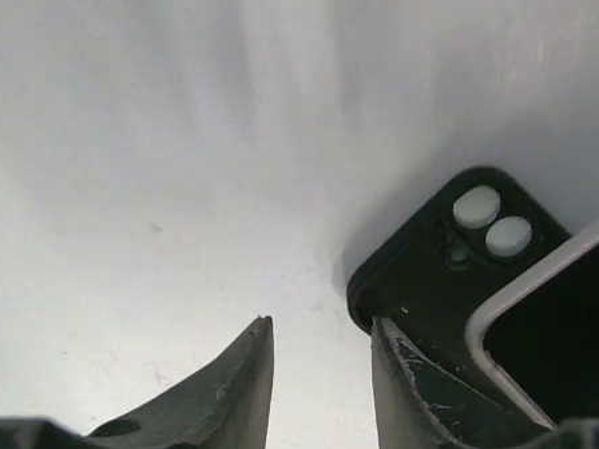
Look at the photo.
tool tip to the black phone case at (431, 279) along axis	4 centimeters
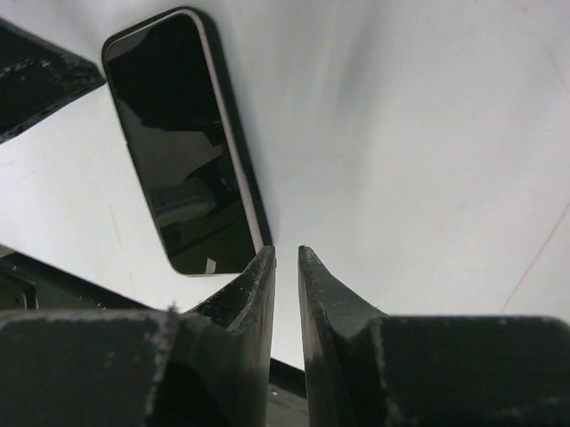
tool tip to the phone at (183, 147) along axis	8 centimeters
